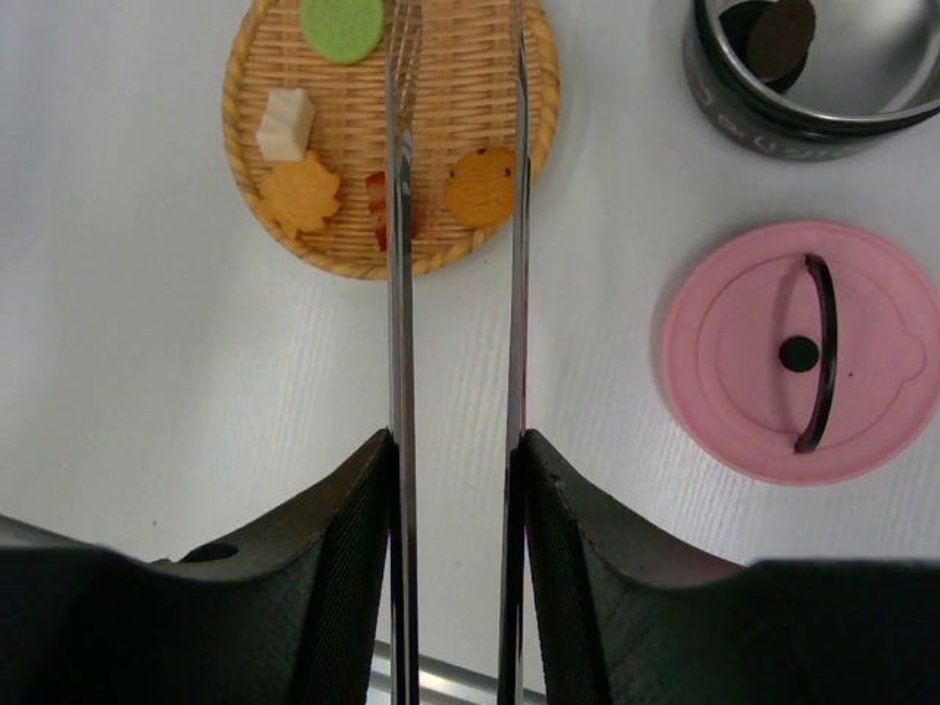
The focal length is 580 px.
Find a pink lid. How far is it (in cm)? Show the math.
Pixel: (749, 301)
Edge pixels: (800, 223), (800, 483)
Size in the image = 483 − 223 = 260 px
True size ≈ 12.0 cm
Depth = focal length × true size ÷ size in the image = 580 × 12.0 ÷ 260 = 26.8 cm
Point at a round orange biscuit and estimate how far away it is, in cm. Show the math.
Pixel: (481, 184)
Edge pixels: (480, 149), (480, 226)
Size in the image = 226 − 149 = 77 px
True size ≈ 3.9 cm
Depth = focal length × true size ÷ size in the image = 580 × 3.9 ÷ 77 = 29.4 cm
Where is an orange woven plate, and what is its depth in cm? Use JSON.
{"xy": [464, 110], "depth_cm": 29.1}
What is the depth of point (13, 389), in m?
0.369
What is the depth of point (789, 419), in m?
0.265
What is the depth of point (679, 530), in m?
0.294
